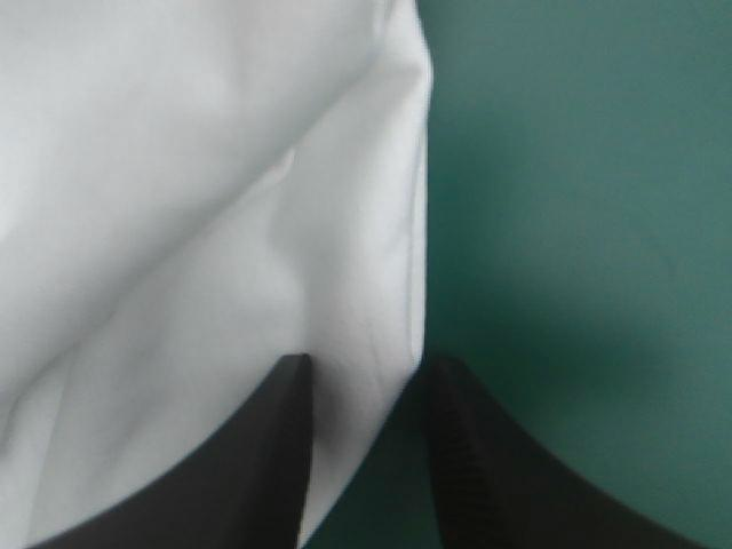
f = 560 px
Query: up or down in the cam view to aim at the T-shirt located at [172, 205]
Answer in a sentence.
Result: To point right at the T-shirt located at [172, 205], the image-frame shift for the gripper is up.
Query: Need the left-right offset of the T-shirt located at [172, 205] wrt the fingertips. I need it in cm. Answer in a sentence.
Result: The arm's lateral step to align the jaws with the T-shirt located at [172, 205] is 3.9 centimeters left.
